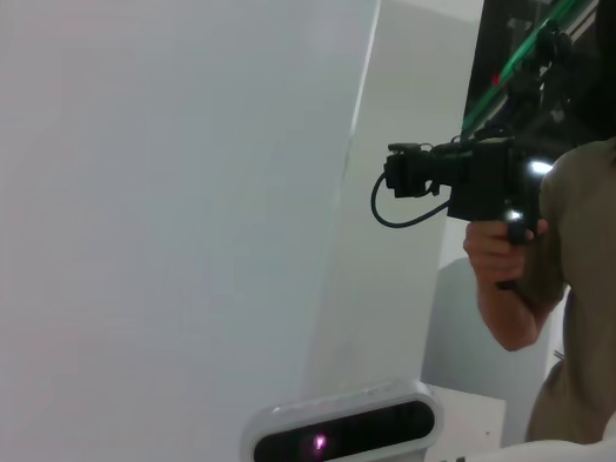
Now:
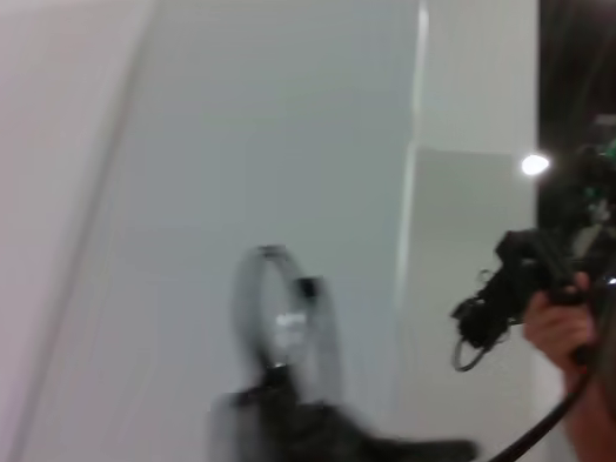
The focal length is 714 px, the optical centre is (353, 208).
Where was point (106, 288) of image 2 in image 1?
[9, 96]
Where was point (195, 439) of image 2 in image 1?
[106, 278]
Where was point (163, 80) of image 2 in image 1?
out of view
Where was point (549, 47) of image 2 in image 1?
out of view
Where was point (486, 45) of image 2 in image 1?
out of view
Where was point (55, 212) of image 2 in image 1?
out of view
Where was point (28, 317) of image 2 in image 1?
out of view
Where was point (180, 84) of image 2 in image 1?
out of view
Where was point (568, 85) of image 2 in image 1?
out of view
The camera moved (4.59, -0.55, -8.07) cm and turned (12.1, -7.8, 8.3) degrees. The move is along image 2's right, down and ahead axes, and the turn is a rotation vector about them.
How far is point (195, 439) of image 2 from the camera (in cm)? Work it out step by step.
In image 1: (106, 278)
Lens distortion: small
With the camera's turn undone = (106, 278) rotated by (-12.1, 7.8, -8.3) degrees = (225, 459)
Parallax in x = 225 - 195 = 30 px
Pixels from centre = 225 - 353 = -128 px
Depth = (focal length * move right - pixels from centre * move ahead) / parallax = (714 * 4.59 - (-128) * (-8.07)) / 30 = (3277.26 - 1032.96) / 30 = 2244.3 / 30 = 74.8 cm
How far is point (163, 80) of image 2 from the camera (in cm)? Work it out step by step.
In image 1: out of view, so can't triangulate
Depth by eye: about 94.8 cm
